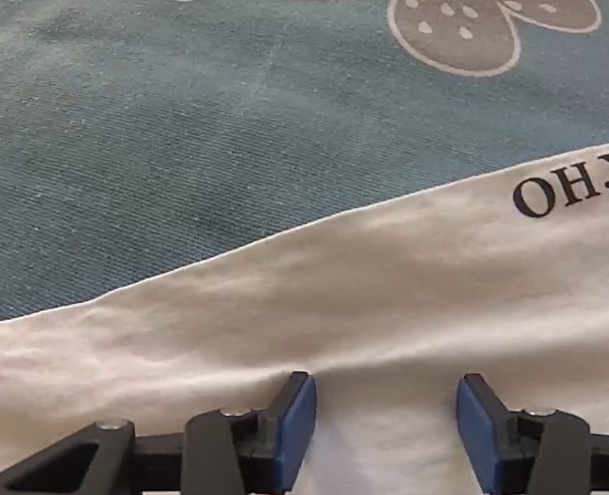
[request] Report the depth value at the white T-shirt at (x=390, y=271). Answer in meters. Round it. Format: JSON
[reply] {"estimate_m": 0.18}
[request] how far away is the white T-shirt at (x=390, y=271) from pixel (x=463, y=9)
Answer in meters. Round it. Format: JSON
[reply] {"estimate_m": 0.15}
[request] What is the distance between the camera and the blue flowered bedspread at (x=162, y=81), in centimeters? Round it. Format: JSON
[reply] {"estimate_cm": 22}
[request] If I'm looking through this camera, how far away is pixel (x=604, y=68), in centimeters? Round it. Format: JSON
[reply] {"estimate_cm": 23}
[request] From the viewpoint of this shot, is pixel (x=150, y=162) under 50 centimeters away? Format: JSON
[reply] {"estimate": true}
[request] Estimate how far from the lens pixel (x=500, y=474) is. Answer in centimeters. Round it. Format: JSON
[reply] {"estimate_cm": 9}
